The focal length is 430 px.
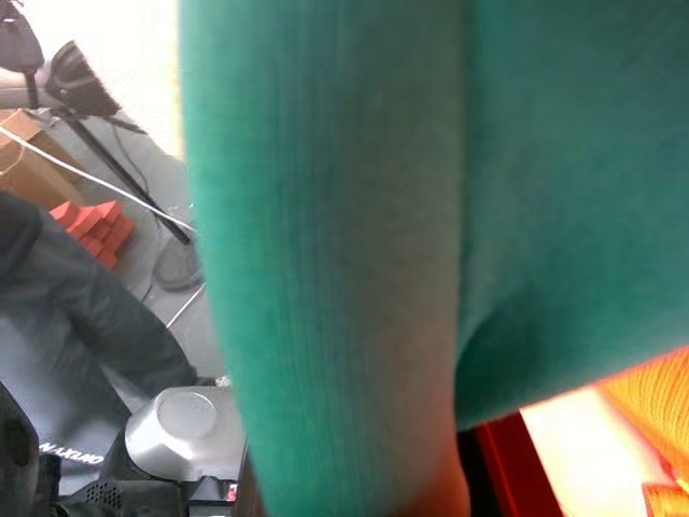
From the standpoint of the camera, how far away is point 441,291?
59 millimetres

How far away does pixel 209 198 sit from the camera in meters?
0.05

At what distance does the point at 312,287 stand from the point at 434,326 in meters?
0.02

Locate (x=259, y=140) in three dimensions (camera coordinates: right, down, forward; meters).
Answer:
(-0.009, -0.014, 0.049)

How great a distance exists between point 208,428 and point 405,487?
0.39 meters

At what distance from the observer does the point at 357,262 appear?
0.176 feet

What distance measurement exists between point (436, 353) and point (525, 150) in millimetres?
31

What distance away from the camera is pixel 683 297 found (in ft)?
0.20

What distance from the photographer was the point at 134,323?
83.1cm

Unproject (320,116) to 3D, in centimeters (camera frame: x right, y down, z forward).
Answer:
(-0.2, -1.6, 4.9)

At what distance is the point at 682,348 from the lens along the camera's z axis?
0.07 m

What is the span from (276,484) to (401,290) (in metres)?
0.03

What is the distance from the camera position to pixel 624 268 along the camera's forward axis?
0.205 feet

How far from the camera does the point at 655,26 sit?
54 mm

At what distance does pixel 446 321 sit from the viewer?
0.198ft

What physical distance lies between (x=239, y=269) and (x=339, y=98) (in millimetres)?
24

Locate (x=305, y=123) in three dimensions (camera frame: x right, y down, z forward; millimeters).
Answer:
(-4, -16, 49)

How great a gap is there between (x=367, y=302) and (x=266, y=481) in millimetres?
31
